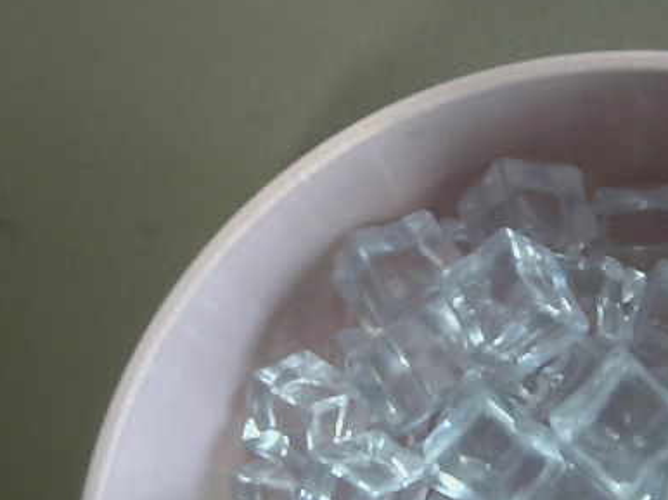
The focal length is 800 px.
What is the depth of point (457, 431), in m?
0.179
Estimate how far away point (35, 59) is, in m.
0.253
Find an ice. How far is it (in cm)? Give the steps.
Location: (622, 423)
Edges: (583, 385), (667, 469)
Span in pixels = √((667 - 583)² + (469 - 385)²) = 119 px
Actual span ≈ 2.6 cm
Depth = focal length · actual span / span in pixels = 800 · 2.6 / 119 = 17.5 cm
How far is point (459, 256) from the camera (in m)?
0.191
